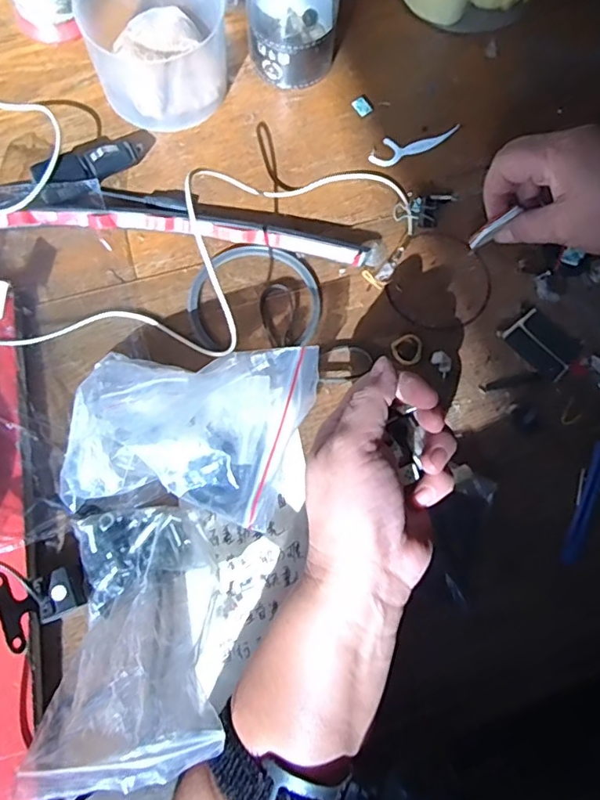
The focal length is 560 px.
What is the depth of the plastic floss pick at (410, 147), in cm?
41.5
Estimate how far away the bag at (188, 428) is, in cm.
31.7
